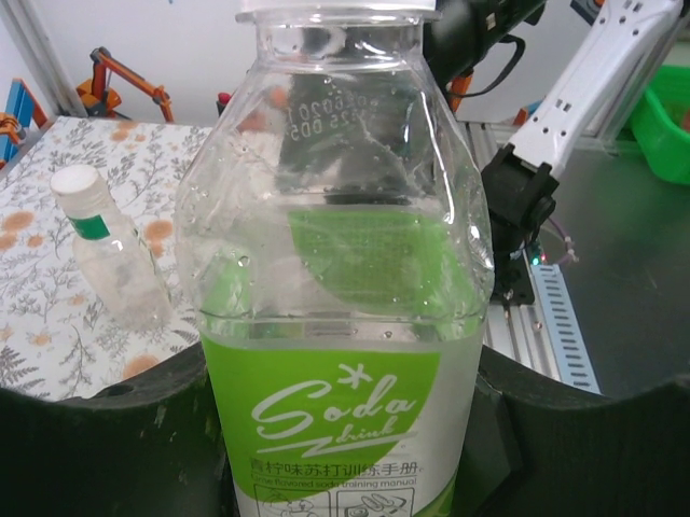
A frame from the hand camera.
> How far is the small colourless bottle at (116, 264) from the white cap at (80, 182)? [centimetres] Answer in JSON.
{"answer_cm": 8.9}
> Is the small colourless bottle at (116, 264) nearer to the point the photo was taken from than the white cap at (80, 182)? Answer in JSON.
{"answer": false}
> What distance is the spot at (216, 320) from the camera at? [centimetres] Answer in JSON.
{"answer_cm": 7.2}
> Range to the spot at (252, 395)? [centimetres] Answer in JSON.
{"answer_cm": 7.4}
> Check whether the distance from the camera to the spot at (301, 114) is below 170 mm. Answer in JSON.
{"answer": true}
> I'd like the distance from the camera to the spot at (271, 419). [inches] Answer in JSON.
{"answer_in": 3.0}
